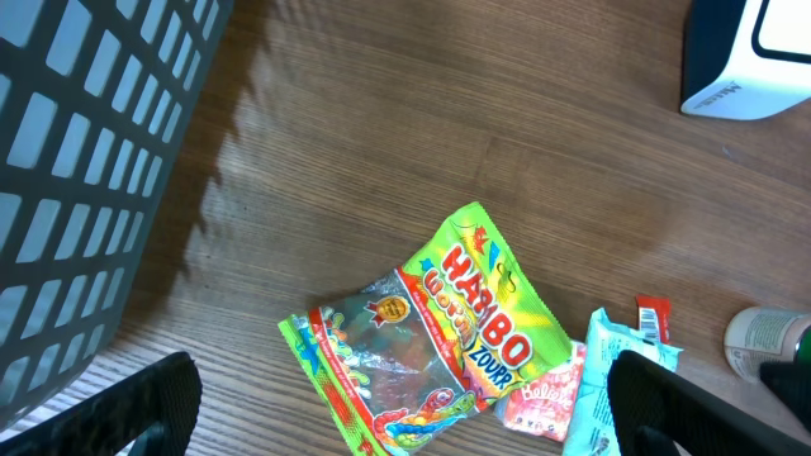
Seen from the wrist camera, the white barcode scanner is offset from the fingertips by 25cm to the right.
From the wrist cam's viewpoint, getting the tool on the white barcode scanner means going up.
